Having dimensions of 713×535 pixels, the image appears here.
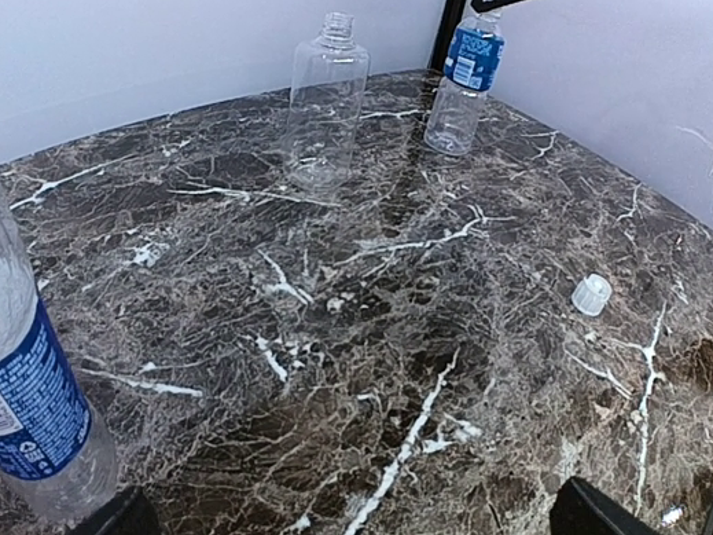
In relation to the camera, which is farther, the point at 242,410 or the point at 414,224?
the point at 414,224

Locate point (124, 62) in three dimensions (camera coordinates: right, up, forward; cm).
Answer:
(-28.4, 25.1, 49.5)

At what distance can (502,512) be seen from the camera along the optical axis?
24.9 centimetres

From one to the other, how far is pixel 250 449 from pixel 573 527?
0.210 m

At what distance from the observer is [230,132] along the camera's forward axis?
535 mm

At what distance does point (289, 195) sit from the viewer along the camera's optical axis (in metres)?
0.454

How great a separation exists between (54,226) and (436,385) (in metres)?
0.347

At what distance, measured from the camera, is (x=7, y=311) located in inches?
4.33

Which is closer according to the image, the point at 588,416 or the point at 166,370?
the point at 166,370

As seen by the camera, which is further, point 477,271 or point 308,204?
point 308,204

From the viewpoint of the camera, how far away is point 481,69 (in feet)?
1.671

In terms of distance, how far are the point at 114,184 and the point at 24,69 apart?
0.191m

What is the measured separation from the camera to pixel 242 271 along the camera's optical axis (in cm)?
36.5

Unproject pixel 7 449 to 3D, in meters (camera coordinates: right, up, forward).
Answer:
(-0.131, -0.069, 0.135)

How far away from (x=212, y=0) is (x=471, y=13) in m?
0.564

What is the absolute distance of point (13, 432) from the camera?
0.132 meters

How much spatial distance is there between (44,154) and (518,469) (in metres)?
0.548

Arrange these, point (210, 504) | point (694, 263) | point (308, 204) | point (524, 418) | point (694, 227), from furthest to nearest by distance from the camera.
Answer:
point (694, 227) > point (694, 263) > point (308, 204) > point (524, 418) > point (210, 504)

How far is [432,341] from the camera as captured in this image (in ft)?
1.128

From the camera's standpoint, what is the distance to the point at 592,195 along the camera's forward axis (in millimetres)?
589

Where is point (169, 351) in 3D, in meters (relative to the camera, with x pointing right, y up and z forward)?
(-0.124, -0.056, 0.295)

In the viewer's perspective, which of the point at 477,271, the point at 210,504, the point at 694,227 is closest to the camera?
the point at 210,504

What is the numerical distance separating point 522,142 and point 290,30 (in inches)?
15.44
